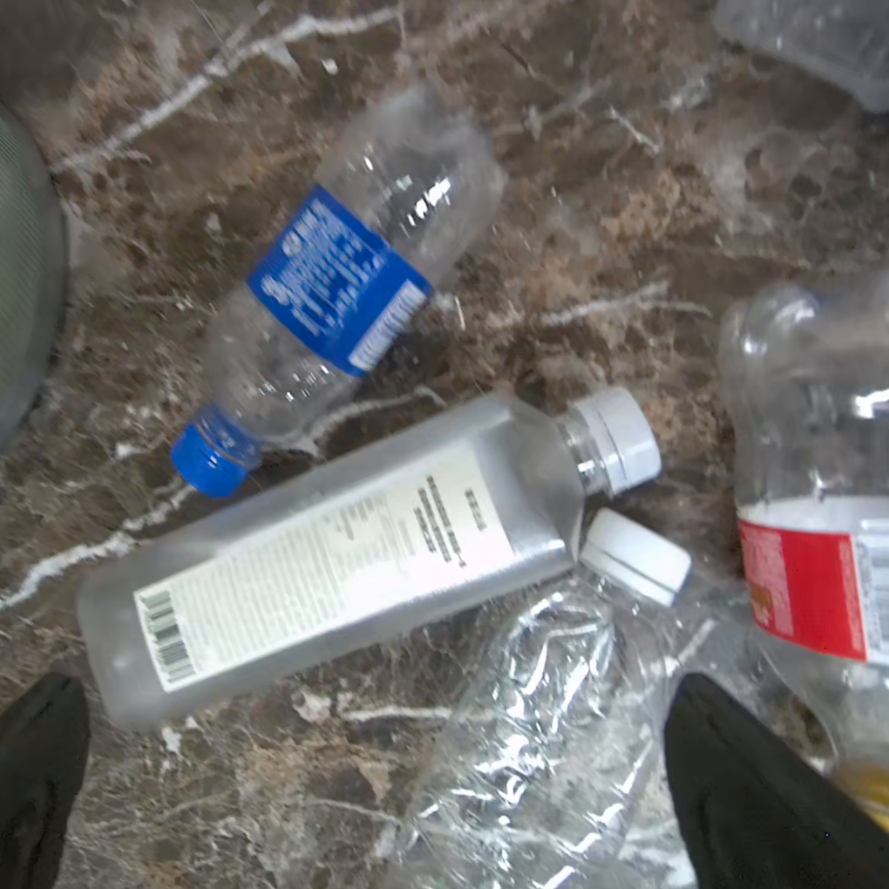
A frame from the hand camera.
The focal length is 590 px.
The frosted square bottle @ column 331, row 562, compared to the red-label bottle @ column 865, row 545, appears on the left side in the image.
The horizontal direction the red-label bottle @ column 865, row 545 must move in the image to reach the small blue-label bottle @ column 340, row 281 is left.
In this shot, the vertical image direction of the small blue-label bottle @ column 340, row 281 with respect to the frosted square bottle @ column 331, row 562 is up.
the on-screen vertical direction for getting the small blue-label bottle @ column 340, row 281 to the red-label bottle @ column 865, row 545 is down
